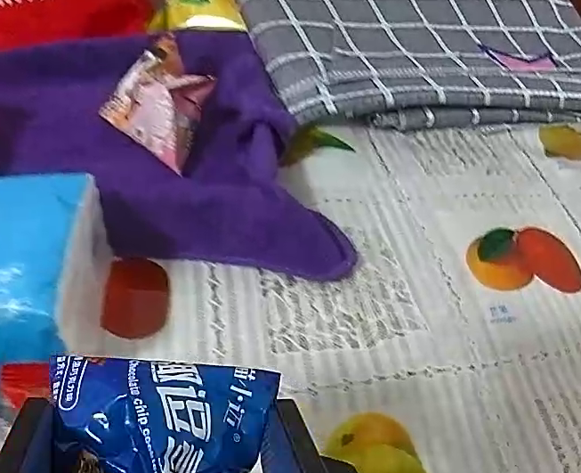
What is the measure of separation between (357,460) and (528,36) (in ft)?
1.374

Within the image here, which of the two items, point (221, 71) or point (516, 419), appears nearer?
point (516, 419)

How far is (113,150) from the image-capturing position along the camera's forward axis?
0.347 meters

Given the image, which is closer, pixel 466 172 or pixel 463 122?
pixel 466 172

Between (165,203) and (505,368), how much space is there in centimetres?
18.8

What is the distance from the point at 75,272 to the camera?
214mm

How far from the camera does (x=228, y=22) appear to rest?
16.66 inches

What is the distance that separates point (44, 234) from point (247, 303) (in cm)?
10.5

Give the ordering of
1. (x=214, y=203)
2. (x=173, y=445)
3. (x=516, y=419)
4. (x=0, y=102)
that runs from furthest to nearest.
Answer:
(x=0, y=102), (x=214, y=203), (x=516, y=419), (x=173, y=445)

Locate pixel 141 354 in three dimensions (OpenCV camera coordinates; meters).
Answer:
(-0.067, 0.055, 0.241)

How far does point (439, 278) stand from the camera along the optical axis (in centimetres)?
28.8

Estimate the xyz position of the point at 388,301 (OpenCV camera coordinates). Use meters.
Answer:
(0.050, 0.032, 0.275)

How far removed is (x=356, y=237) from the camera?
30.6 cm

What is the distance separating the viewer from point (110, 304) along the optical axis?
0.852 feet

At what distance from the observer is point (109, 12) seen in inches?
15.81

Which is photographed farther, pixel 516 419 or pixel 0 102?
pixel 0 102

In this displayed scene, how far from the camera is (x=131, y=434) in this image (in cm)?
10.0

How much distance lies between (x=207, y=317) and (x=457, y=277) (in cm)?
13.6

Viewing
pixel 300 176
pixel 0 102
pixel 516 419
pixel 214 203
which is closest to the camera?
pixel 516 419

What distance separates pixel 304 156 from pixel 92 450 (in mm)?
276

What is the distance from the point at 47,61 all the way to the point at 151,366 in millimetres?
376

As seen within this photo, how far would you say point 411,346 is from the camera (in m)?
0.256

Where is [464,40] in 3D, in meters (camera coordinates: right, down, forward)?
(0.157, -0.166, 0.437)
